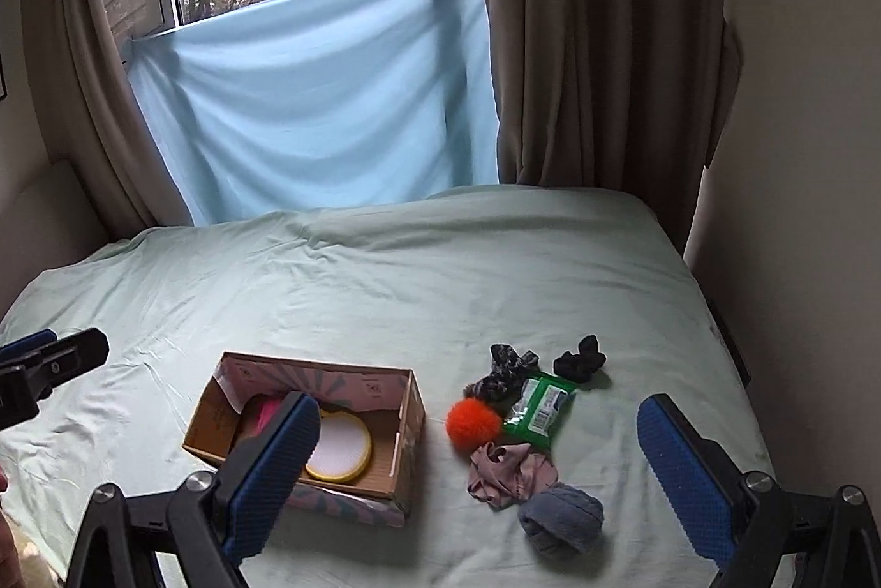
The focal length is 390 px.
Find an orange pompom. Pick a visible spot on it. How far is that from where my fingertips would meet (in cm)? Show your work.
Where the fingertips would meet: at (480, 396), depth ≈ 12.9 cm
Orange pompom: at (472, 424), depth ≈ 47.1 cm
Forward = object depth - fingertip depth = 47.1 - 12.9 = 34.2 cm
Right of the fingertips ≈ -0.7 cm
Down from the fingertips ≈ 13.3 cm
Straight-line distance = √(forward² + right² + down²) = √(34.2² + (-0.7)² + 13.3²) = 36.7 cm
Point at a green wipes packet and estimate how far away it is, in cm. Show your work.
Pixel: (532, 417)
Edges: (518, 399), (558, 416)
Size in the image = √((558 - 518)² + (416 - 399)²) = 43 px
Actual size ≈ 5.7 cm
Depth = focal length · actual size / size in the image = 390 · 5.7 / 43 = 51.7 cm
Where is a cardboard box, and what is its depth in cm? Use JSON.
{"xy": [383, 398], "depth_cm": 51.4}
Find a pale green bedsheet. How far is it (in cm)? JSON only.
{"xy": [411, 285], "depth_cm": 73.4}
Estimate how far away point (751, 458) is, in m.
0.405
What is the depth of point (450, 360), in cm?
60.4
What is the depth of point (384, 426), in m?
0.518
